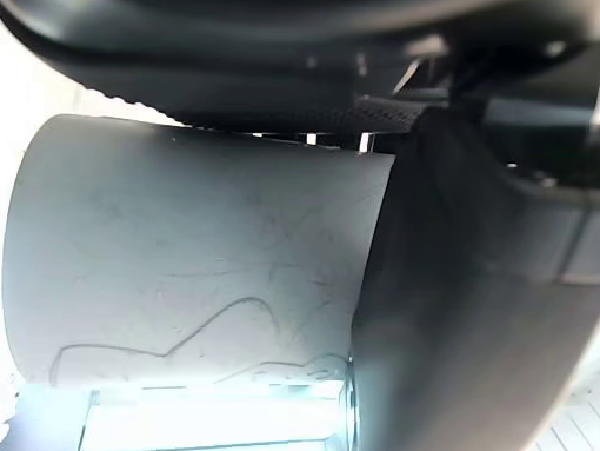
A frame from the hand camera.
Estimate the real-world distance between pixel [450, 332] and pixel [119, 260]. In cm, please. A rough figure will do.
6
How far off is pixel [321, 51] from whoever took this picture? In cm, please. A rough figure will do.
5
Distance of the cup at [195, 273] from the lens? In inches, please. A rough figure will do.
3
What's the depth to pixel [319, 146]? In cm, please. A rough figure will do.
9
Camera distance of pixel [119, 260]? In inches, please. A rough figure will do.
3
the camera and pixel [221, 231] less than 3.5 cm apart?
no
